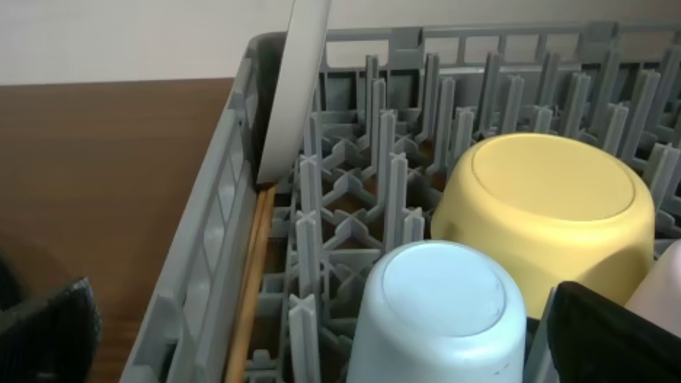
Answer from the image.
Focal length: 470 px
The approach-axis offset between the TCP and the light-blue cup near (443, 315) is five centimetres.
The rack near (201, 262) is located fourteen centimetres from the end effector's fingertips.
With the gripper as reference, the light-blue cup near (443, 315) sits to the right.
In end-effector coordinates, the vertical delta from the gripper's pointing axis to the light-blue cup near (443, 315) is five centimetres down.
